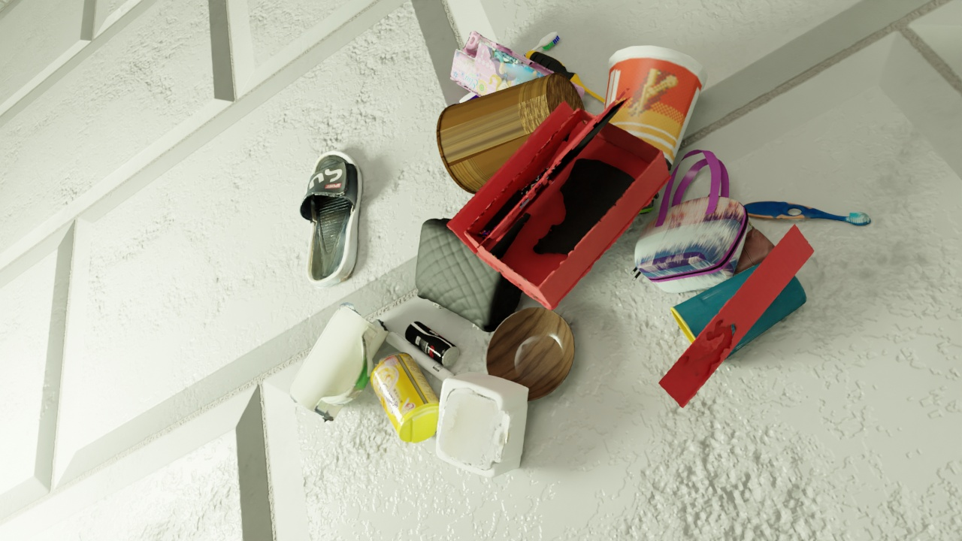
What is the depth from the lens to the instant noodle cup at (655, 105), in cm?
86.9
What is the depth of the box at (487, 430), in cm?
80.0
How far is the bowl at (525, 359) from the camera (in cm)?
85.3
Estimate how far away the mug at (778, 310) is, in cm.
73.5
